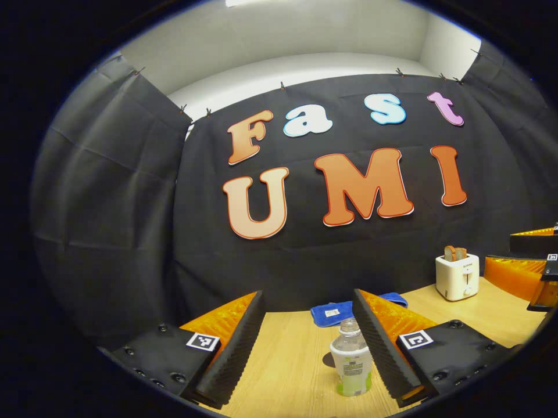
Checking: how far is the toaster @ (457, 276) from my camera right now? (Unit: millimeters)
331 mm, roughly.
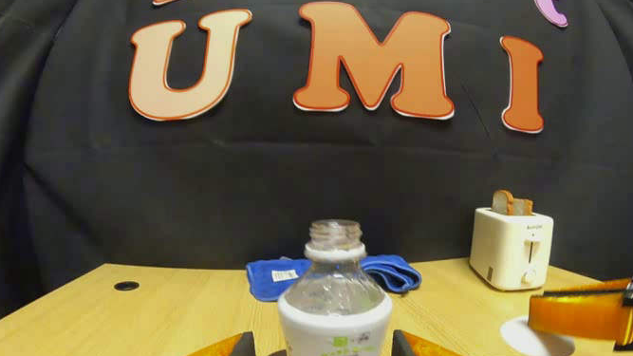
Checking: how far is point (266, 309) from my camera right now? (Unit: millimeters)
421 mm, roughly.
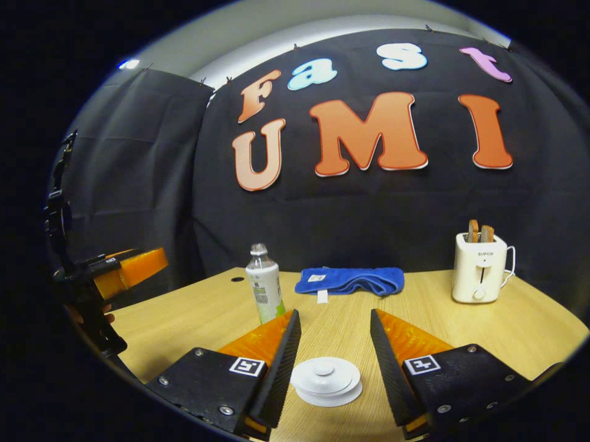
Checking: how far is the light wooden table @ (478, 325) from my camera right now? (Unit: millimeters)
171 mm, roughly.
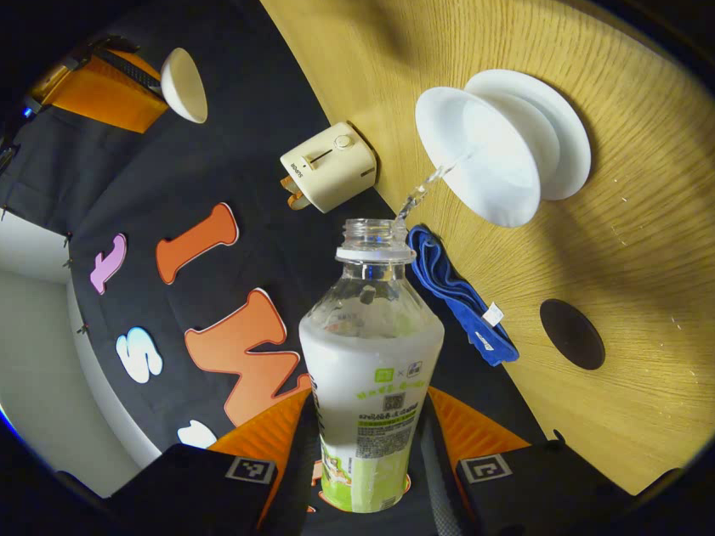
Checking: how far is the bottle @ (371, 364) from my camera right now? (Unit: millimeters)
82 mm, roughly.
